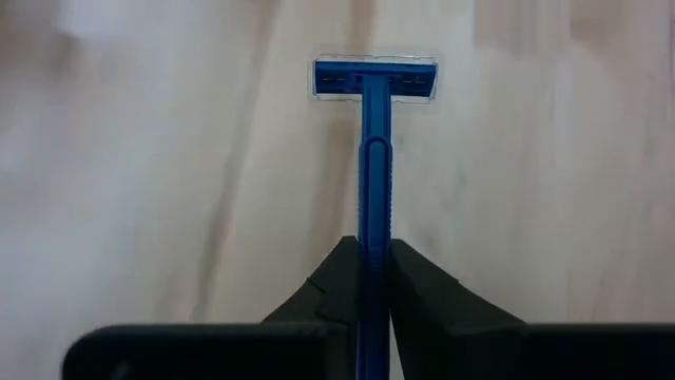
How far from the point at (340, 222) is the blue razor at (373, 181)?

about 48 millimetres

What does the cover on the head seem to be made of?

It seems to be made of clear plastic.

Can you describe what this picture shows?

A blue disposable razor with a clear cover on its head is seen from above a pale wood-look surface, with black gripper parts at the bottom of the view.

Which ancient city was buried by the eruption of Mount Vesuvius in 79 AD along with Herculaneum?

The Roman city of Pompeii was buried along with Herculaneum.

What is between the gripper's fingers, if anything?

The handle of a blue razor.

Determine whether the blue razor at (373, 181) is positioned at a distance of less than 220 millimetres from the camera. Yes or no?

yes

